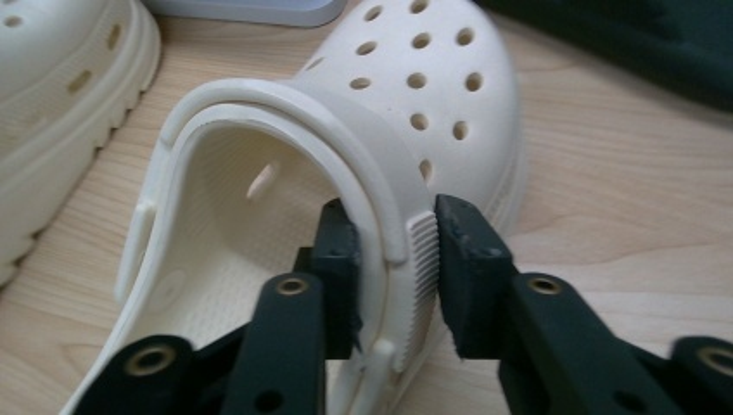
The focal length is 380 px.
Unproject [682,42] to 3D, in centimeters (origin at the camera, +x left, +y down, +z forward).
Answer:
(-15.1, -7.9, 17.9)

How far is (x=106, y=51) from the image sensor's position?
0.717ft

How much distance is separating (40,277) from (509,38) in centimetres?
29.3

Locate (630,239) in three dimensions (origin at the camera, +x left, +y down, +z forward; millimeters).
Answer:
(-117, 14, 166)

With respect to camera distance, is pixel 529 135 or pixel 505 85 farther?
pixel 529 135

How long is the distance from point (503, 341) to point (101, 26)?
0.261m

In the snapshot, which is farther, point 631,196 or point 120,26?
point 120,26

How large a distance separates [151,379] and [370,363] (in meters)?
0.048

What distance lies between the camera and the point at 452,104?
0.415 ft

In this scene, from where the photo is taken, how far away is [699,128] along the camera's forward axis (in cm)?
18.5

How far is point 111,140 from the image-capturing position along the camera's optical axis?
230 mm

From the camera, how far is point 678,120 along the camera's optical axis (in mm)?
189

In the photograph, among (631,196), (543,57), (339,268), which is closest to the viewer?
(339,268)

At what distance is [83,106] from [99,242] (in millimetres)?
80

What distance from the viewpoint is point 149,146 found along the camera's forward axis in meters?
0.224

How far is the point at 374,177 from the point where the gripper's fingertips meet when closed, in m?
0.033

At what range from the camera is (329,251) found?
7.6 cm

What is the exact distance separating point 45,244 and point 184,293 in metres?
0.124

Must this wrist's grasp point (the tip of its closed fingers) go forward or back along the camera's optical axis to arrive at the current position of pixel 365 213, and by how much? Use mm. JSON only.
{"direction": "back", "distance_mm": 27}

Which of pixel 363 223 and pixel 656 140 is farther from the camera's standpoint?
pixel 656 140

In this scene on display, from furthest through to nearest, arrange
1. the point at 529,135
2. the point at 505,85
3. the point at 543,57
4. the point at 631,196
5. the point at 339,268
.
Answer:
1. the point at 543,57
2. the point at 529,135
3. the point at 631,196
4. the point at 505,85
5. the point at 339,268

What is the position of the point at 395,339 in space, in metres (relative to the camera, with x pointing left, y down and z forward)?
(-0.007, 0.031, 0.086)

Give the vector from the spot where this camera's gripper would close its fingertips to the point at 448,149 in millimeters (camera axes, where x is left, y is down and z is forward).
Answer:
(-18, -25, 8)

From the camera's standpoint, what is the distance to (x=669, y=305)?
5.98 inches

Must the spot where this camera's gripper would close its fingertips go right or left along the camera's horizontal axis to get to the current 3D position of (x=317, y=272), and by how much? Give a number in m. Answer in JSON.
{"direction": "left", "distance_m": 0.018}

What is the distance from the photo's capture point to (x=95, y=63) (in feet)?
0.702

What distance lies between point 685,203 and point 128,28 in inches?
12.50
